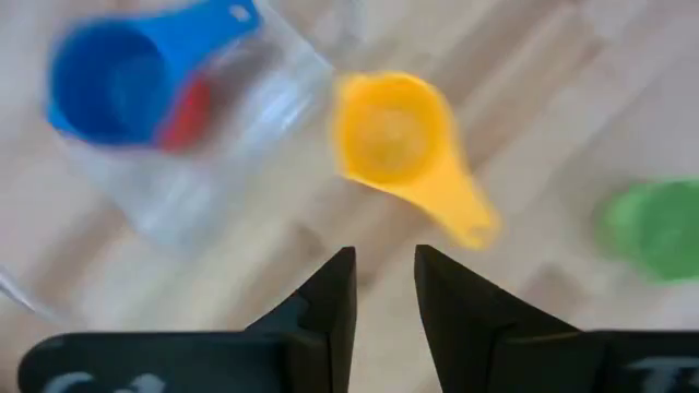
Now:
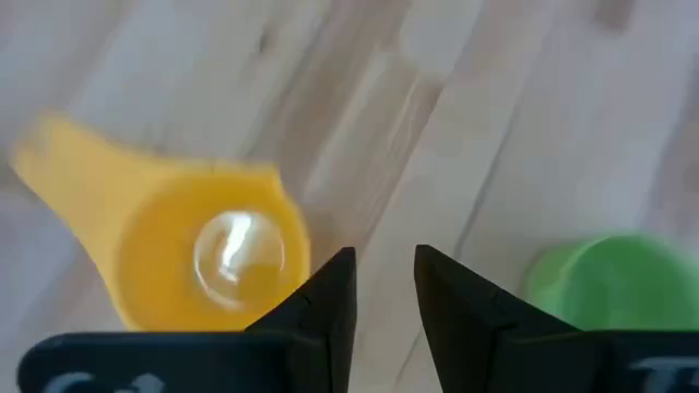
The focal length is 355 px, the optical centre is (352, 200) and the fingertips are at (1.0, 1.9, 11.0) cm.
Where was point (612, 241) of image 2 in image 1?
[677, 186]
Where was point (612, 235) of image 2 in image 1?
[676, 180]
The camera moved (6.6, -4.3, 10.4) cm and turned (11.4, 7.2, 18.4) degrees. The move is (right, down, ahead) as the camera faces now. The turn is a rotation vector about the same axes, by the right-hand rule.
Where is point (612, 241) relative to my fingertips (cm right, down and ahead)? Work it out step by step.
In image 1: (677, 186)
Lens distortion: small
With the camera's turn undone = (677, 186) rotated by (-11.4, -7.2, -18.4) degrees = (592, 169)
Disparity in y = 169 - 241 = -72 px
Pixels from centre = 169 - 200 = -31 px
Depth = (focal length × move down - pixels from centre × move ahead) / disparity = (355 × (-4.3) - (-31) × 10.4) / (-72) = (-1526.5 - (-322.4)) / (-72) = -1204.1 / (-72) = 16.7 cm
Right of the camera = (x - centre x) × depth / focal length = (612 - 352) × 16.7 / 355 = 12.2 cm
Down from the camera = (y - centre y) × depth / focal length = (241 - 200) × 16.7 / 355 = 1.9 cm
Offset = (right, down, depth) - fingertips = (12.2, 1.9, 16.7) - (1.0, 1.9, 11.0) = (11.2, 0.0, 5.7) cm
Between the fingers? no
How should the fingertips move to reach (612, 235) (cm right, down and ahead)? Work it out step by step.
In image 1: (676, 180)
Lens distortion: small
With the camera's turn undone = (676, 180) rotated by (-11.4, -7.2, -18.4) degrees = (589, 164)
Disparity in y = 164 - 235 = -71 px
Pixels from centre = 164 - 200 = -36 px
Depth = (focal length × move down - pixels from centre × move ahead) / disparity = (355 × (-4.3) - (-36) × 10.4) / (-71) = (-1526.5 - (-374.4)) / (-71) = -1152.1 / (-71) = 16.2 cm
Right of the camera ≈ 12.0 cm
Down from the camera ≈ 1.6 cm
Offset = (right, down, depth) - fingertips = (12.0, 1.6, 16.2) - (1.0, 1.9, 11.0) = (11.0, -0.3, 5.2) cm
Between the fingers? no
